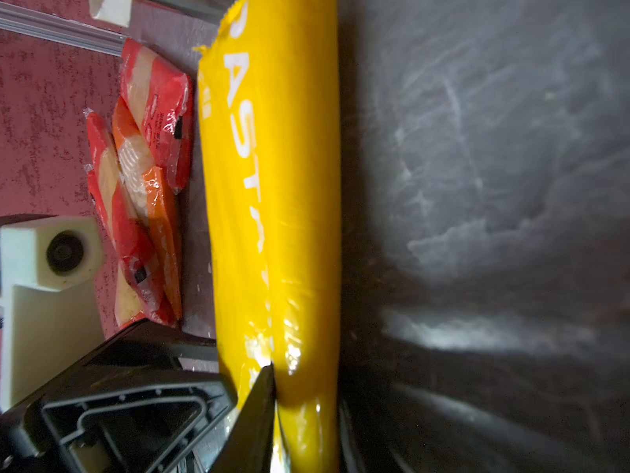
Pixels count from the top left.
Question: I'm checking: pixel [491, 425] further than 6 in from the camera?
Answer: No.

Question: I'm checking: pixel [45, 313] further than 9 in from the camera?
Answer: No.

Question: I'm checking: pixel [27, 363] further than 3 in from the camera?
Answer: Yes.

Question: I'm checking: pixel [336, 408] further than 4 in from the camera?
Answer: No.

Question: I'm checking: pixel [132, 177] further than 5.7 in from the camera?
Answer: Yes.

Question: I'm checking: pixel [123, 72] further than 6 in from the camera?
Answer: Yes.

